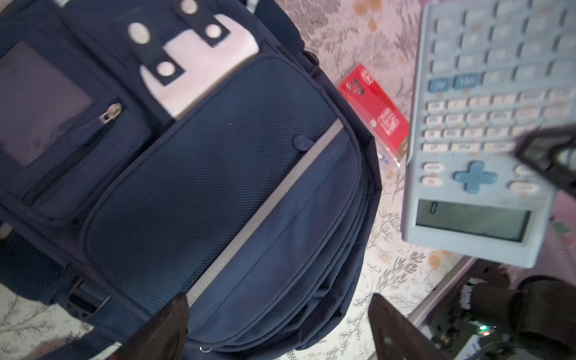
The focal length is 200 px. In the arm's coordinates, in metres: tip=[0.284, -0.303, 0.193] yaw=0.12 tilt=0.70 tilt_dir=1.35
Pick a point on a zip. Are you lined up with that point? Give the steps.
Zip: pixel (103, 123)
Spot straight below the gripper: (250, 269)
Gap right in the image ~ -0.132 m
Gap up in the image ~ 0.120 m
Image right, in the arm's axes = (cos(yaw), sin(yaw)) = (cos(0.12), sin(0.12)) = (0.993, 0.120)
Image up, in the arm's axes = (-sin(yaw), cos(yaw)) = (-0.120, 0.993)
Move = gap right * image right + gap up * image up = -0.132 * (0.993, 0.120) + 0.120 * (-0.120, 0.993) = (-0.145, 0.103) m
Goal = tip + move = (0.284, -0.303) + (-0.145, 0.103) = (0.139, -0.200) m
Length of the move = sqrt((-0.145)**2 + 0.103**2) = 0.178 m
Lined up (within 0.02 m)? 0.178 >= 0.02, so no
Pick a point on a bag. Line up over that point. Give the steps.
Bag: pixel (190, 174)
Spot straight below the gripper: (250, 269)
Gap right in the image ~ -0.053 m
Gap up in the image ~ 0.076 m
Image right, in the arm's axes = (cos(yaw), sin(yaw)) = (cos(0.12), sin(0.12)) = (0.993, 0.120)
Image up, in the arm's axes = (-sin(yaw), cos(yaw)) = (-0.120, 0.993)
Move = gap right * image right + gap up * image up = -0.053 * (0.993, 0.120) + 0.076 * (-0.120, 0.993) = (-0.062, 0.069) m
Goal = tip + move = (0.284, -0.303) + (-0.062, 0.069) = (0.222, -0.234) m
Length of the move = sqrt((-0.062)**2 + 0.069**2) = 0.093 m
Lined up already (within 0.02 m)? 0.093 >= 0.02, so no
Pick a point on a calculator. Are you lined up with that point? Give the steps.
Calculator: pixel (495, 81)
Spot straight below the gripper: (250, 269)
Gap right in the image ~ 0.114 m
Gap up in the image ~ 0.107 m
Image right, in the arm's axes = (cos(yaw), sin(yaw)) = (cos(0.12), sin(0.12)) = (0.993, 0.120)
Image up, in the arm's axes = (-sin(yaw), cos(yaw)) = (-0.120, 0.993)
Move = gap right * image right + gap up * image up = 0.114 * (0.993, 0.120) + 0.107 * (-0.120, 0.993) = (0.100, 0.120) m
Goal = tip + move = (0.284, -0.303) + (0.100, 0.120) = (0.384, -0.183) m
Length of the move = sqrt(0.100**2 + 0.120**2) = 0.156 m
Lined up (within 0.02 m)? 0.156 >= 0.02, so no
